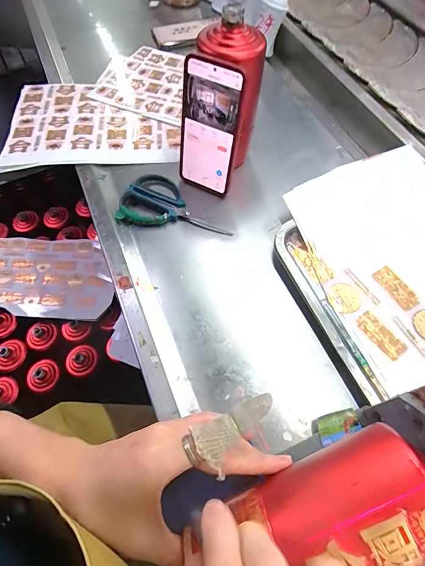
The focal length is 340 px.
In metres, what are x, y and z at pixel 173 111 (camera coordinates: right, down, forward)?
(-0.069, -0.305, 0.608)

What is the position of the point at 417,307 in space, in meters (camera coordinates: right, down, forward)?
(0.248, 0.029, 0.414)

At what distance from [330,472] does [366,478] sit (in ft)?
0.075

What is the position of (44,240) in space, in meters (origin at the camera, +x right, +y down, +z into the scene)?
(-0.479, -0.122, 0.972)

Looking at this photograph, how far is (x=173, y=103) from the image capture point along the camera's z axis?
62.1 centimetres

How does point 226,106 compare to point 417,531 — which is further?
point 226,106

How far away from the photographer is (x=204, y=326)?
1.331ft

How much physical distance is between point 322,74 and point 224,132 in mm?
356

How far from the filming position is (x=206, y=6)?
86.5cm

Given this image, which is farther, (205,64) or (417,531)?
(205,64)

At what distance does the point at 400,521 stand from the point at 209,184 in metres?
0.431

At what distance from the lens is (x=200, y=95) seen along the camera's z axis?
42.4cm

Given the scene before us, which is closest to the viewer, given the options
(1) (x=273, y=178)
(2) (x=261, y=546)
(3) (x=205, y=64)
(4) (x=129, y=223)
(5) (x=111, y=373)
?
(2) (x=261, y=546)

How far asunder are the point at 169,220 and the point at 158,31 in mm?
532

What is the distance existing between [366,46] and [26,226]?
97.6cm

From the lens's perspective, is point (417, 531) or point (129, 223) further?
point (129, 223)

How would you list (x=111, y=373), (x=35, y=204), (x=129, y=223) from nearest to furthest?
(x=129, y=223)
(x=111, y=373)
(x=35, y=204)

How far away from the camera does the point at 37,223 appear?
1026 mm

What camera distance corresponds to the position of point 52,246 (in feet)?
3.101

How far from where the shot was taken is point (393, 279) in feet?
1.419

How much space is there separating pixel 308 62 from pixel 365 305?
21.23 inches

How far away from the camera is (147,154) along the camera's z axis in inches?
21.77

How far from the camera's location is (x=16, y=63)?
1.407m
